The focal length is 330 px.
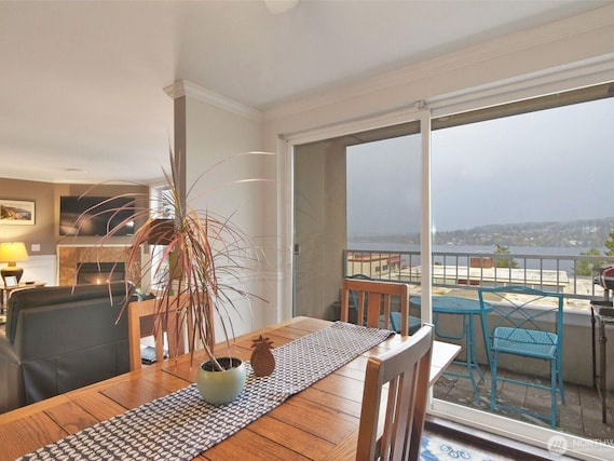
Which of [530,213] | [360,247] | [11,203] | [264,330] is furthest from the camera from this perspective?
[11,203]

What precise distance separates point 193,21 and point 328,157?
1.55 metres

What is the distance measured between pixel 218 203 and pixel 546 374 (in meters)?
2.74

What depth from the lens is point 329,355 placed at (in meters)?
1.47

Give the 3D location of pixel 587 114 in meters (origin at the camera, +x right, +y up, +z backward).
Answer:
(1.71, 0.70, -2.07)

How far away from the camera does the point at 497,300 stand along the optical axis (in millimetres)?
2512

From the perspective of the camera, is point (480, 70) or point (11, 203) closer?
point (480, 70)

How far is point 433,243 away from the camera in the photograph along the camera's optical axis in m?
2.45

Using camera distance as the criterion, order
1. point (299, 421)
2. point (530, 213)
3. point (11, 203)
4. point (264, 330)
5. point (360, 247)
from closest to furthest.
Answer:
point (299, 421)
point (264, 330)
point (530, 213)
point (360, 247)
point (11, 203)

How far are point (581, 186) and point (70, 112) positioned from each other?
13.7 ft

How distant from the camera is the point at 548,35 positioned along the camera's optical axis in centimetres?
189

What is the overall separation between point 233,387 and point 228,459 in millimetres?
259

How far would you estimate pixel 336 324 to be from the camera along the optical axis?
1.94 metres

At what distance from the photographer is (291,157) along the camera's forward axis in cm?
322

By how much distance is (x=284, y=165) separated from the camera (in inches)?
127

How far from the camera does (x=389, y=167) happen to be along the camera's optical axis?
266 centimetres

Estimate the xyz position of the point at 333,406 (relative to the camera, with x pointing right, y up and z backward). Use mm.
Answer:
(85, -555, -1055)

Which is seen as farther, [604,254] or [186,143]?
[186,143]

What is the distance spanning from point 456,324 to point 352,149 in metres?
1.66

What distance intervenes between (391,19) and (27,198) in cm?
732

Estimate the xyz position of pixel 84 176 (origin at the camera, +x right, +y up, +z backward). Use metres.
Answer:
(-4.31, 1.04, -6.40)

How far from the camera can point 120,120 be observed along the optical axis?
3378 mm

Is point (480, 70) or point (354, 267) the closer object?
point (480, 70)
